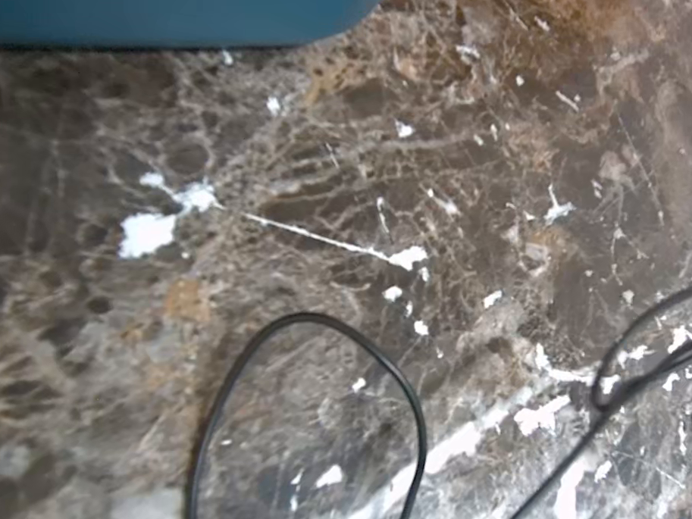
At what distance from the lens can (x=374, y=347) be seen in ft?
0.38

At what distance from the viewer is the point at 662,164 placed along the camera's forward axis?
0.18 m

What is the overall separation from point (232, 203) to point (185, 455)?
4.9 cm

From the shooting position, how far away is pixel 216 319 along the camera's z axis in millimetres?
109

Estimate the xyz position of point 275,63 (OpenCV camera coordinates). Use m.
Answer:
(-0.015, -0.043, 0.133)

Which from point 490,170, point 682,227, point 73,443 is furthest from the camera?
point 682,227

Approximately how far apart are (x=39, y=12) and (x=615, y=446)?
155 mm

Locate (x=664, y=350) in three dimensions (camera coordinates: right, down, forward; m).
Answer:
(0.106, 0.028, 0.150)

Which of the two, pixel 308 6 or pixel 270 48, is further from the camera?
pixel 270 48

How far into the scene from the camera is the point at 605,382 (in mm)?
137

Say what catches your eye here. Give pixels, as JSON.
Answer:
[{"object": "loose black cable", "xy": [302, 324]}]

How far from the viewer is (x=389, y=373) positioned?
11.6cm

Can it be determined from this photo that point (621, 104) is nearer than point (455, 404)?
No

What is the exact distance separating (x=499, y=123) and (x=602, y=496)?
107 millimetres

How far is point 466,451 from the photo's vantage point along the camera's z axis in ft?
0.38

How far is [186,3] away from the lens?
0.10 m

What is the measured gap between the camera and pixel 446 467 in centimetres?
11.3

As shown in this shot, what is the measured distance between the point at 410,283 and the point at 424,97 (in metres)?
0.05
